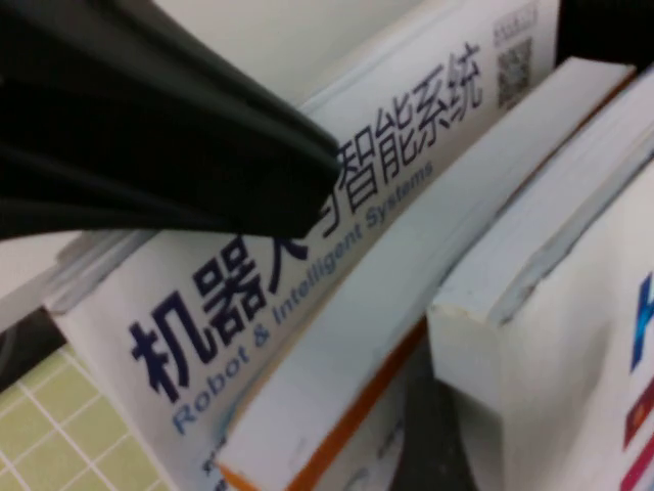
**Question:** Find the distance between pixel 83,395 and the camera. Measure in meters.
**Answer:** 0.453 meters

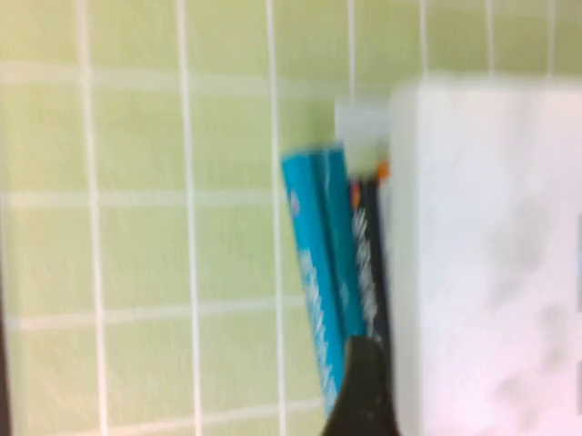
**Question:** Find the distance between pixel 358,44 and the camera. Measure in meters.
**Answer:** 0.296 meters

